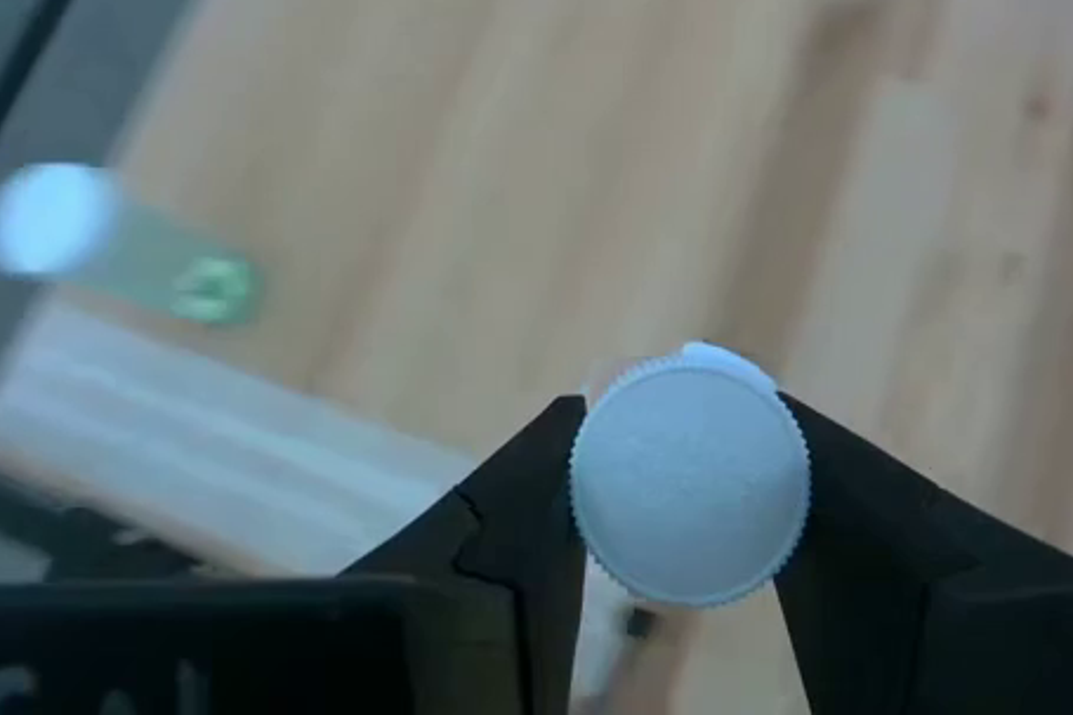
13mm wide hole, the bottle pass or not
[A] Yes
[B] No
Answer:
B
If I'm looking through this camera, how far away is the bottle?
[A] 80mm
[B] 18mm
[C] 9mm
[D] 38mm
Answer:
A
